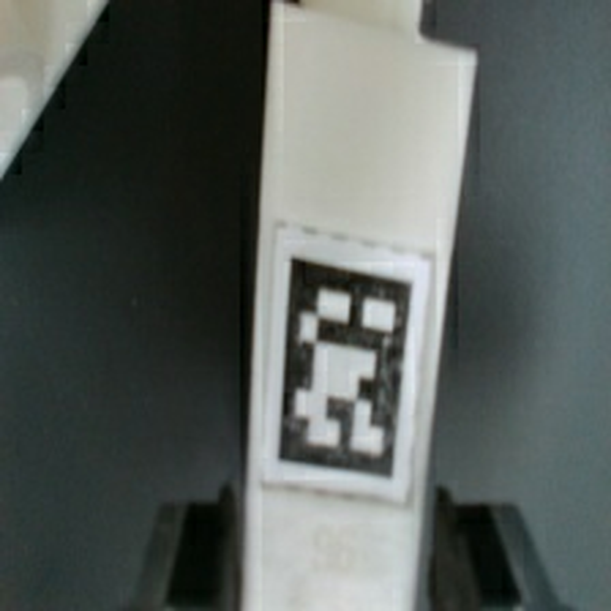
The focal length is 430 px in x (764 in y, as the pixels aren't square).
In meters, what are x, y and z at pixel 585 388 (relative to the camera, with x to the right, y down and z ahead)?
(0.068, 0.012, 0.106)

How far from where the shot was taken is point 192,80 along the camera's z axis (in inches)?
3.54

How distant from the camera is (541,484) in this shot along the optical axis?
11.0cm

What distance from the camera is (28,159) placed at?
0.296ft

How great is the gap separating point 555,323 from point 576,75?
0.105ft

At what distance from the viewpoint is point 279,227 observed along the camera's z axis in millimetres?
68

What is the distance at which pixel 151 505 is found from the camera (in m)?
0.104

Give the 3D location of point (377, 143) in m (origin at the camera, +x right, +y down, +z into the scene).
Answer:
(0.011, -0.014, 0.067)

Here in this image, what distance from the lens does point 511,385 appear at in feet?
0.345

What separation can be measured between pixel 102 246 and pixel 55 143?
0.015 meters

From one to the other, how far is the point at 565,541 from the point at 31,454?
13.3 cm

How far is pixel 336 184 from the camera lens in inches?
2.67

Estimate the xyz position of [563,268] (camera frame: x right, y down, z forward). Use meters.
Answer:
(0.059, -0.004, 0.101)

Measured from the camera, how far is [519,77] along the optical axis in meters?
0.094

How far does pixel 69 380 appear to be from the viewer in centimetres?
9.8

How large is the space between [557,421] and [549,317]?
0.016 meters

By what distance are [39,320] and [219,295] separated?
0.040m

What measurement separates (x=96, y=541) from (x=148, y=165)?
0.175 feet
